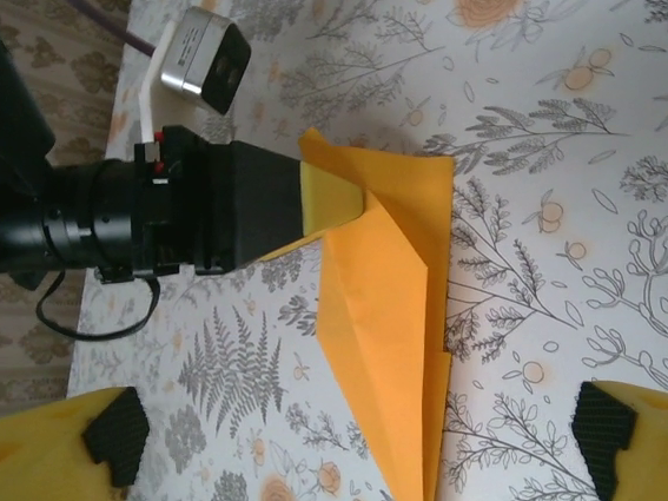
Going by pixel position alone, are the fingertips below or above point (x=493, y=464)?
In the picture, the fingertips are above point (x=493, y=464).
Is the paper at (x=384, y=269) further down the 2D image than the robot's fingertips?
No.
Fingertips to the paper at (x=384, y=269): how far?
I'd put it at 5.4 inches.
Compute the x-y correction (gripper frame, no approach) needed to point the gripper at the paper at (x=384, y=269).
Move the gripper 0.6 inches to the right and 1.7 inches down.
